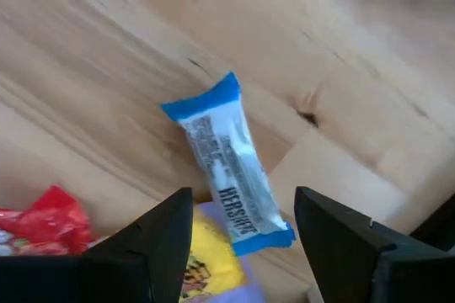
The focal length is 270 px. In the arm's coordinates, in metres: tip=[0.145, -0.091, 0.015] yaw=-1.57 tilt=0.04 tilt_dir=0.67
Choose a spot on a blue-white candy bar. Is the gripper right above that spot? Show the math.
Blue-white candy bar: pixel (227, 164)
Spot straight below the gripper: (246, 184)
Offset right in the image: about -0.008 m
Offset up in the image: about 0.010 m
Image right, in the arm's axes = (cos(yaw), sin(yaw)) = (cos(-1.57), sin(-1.57)) = (0.001, -1.000)
Image up, in the arm's axes = (-sin(yaw), cos(yaw)) = (1.000, 0.001)
Move = offset right * image right + offset up * image up = -0.008 * (0.001, -1.000) + 0.010 * (1.000, 0.001) = (0.010, 0.008) m
New position = tip + move = (0.145, -0.091) + (0.010, 0.008) = (0.155, -0.083) m
Distance to move = sqrt(0.010^2 + 0.008^2) = 0.013 m
Lined up (within 0.02 m)? 0.013 < 0.02, so yes
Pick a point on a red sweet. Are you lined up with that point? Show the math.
Red sweet: pixel (27, 223)
Spot straight below the gripper: (246, 184)
Offset right in the image: about -0.101 m
Offset up in the image: about -0.020 m
Image right, in the arm's axes = (cos(yaw), sin(yaw)) = (cos(-1.57), sin(-1.57)) = (0.001, -1.000)
Image up, in the arm's axes = (-sin(yaw), cos(yaw)) = (1.000, 0.001)
Move = offset right * image right + offset up * image up = -0.101 * (0.001, -1.000) + (-0.020) * (1.000, 0.001) = (-0.020, 0.101) m
New position = tip + move = (0.145, -0.091) + (-0.020, 0.101) = (0.125, 0.010) m
Distance to move = sqrt((-0.020)^2 + 0.101^2) = 0.103 m
Lined up (within 0.02 m)? 0.103 >= 0.02, so no
